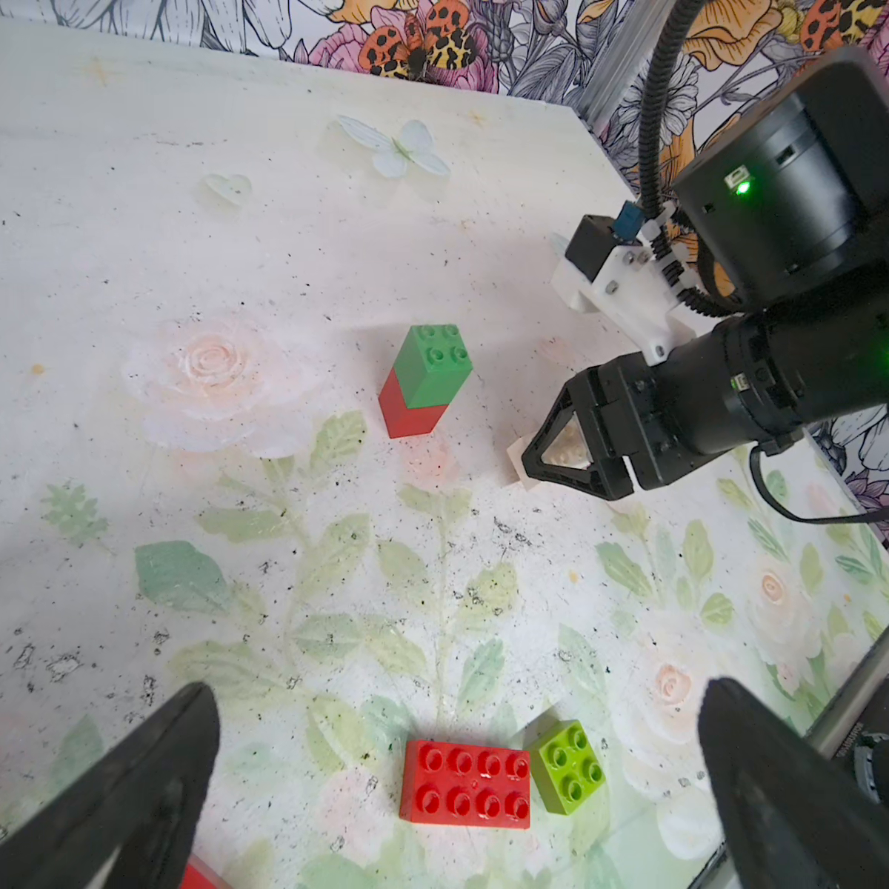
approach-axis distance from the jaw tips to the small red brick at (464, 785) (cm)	8.4
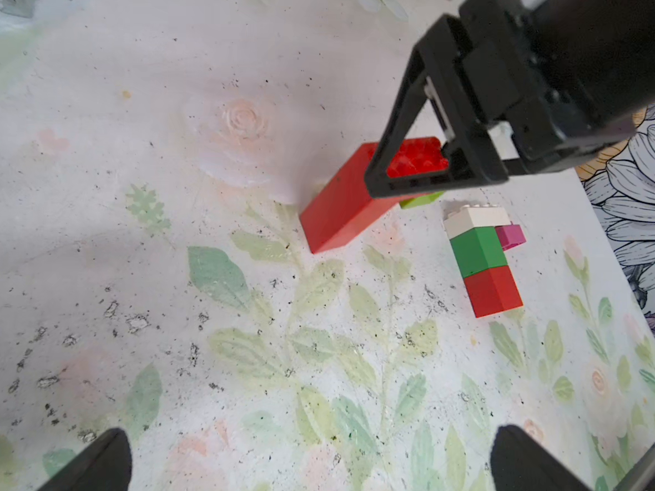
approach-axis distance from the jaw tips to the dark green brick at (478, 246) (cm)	25.6
